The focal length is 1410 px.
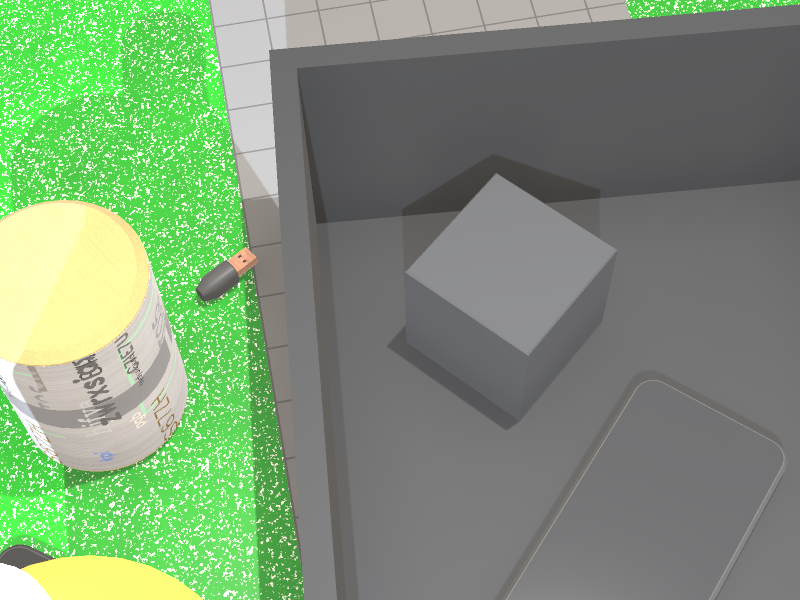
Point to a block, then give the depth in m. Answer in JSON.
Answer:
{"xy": [507, 294], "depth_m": 0.581}

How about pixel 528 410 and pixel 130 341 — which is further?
pixel 528 410

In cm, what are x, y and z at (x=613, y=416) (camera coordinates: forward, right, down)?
(62.3, 9.4, 5.1)

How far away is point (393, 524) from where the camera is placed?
23.61 inches

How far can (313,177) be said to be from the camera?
0.642 metres

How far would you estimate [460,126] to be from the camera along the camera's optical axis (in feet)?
2.031

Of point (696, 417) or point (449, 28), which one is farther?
point (449, 28)

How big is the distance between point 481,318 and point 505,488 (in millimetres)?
81

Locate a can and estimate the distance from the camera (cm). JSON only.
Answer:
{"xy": [86, 337], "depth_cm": 52.7}

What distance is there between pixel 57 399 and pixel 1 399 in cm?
9.8

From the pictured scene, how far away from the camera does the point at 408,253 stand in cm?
66.7

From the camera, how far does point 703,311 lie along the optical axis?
2.127 ft

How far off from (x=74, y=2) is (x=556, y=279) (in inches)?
12.94

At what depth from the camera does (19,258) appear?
1.787 ft

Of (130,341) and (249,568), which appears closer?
(130,341)

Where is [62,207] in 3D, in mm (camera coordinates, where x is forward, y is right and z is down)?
(556, -133, -36)

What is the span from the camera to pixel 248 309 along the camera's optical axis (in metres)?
0.658

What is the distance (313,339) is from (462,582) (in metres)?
0.140

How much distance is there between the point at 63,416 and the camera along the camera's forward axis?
0.565m
